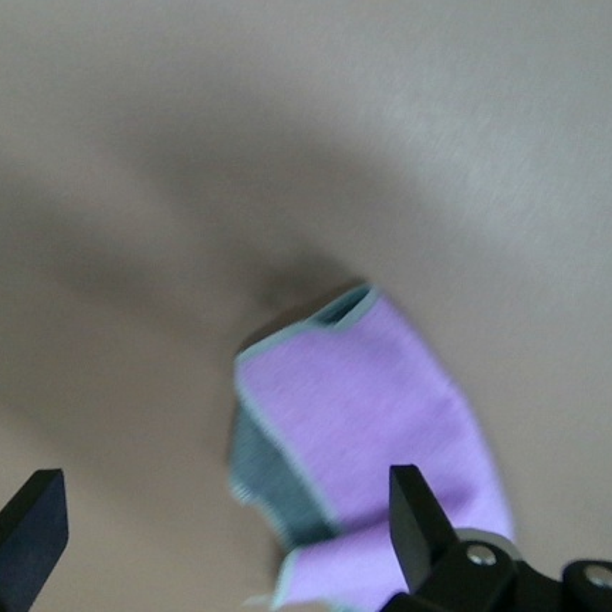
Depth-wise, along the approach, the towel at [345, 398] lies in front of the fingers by 4.4 in.
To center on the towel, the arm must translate right.
